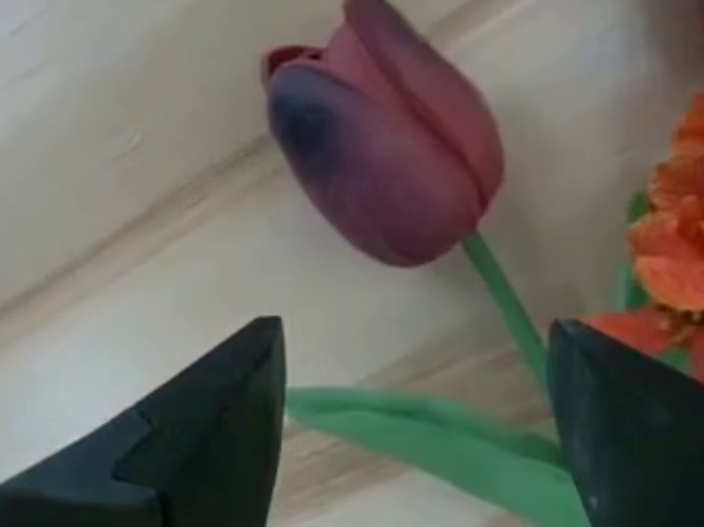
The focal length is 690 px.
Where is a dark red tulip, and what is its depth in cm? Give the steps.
Position in the image: (382, 126)
Edges: (326, 48), (460, 241)
Apparent size = √((460 − 326)² + (241 − 48)²) = 235 px
Physical size ≈ 3.9 cm
Distance = focal length × physical size / apparent size = 690 × 3.9 / 235 = 11.5 cm
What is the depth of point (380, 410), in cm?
14.9
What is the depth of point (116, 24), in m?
0.140
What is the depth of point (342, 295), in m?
0.148
